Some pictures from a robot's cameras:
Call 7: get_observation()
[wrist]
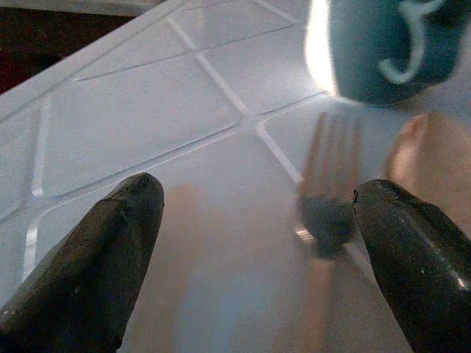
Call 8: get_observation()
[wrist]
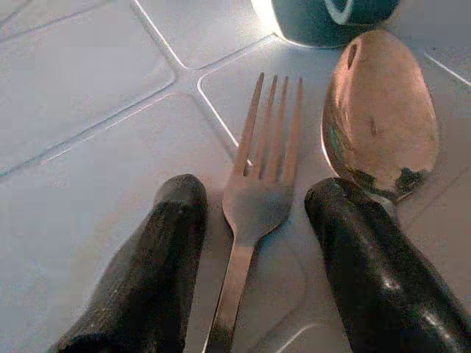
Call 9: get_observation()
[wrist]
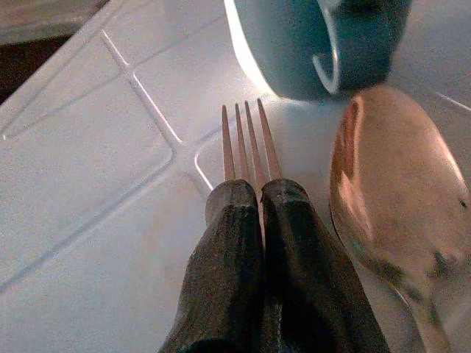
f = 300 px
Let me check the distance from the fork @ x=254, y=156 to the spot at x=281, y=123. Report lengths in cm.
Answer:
about 1.9 cm
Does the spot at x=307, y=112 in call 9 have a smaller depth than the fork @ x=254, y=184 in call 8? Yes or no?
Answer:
no
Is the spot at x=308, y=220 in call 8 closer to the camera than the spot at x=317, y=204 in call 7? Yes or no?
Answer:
yes
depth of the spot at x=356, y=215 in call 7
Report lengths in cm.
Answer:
about 9.6 cm
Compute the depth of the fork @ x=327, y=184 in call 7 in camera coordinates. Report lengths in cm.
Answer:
about 12.5 cm
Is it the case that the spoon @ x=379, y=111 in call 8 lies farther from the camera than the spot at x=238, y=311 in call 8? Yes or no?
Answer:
yes
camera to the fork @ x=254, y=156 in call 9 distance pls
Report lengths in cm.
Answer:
about 12.2 cm
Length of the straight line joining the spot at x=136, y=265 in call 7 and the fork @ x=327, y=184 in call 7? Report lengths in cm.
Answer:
about 8.2 cm
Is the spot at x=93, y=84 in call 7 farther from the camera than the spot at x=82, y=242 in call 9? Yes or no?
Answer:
yes
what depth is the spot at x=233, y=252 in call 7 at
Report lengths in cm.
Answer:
about 10.5 cm
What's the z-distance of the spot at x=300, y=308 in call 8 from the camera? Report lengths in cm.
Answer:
about 8.6 cm
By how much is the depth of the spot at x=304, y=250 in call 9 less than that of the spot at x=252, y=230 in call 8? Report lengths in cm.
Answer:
3.0 cm
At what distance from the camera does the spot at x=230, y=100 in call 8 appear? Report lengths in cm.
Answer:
about 12.5 cm
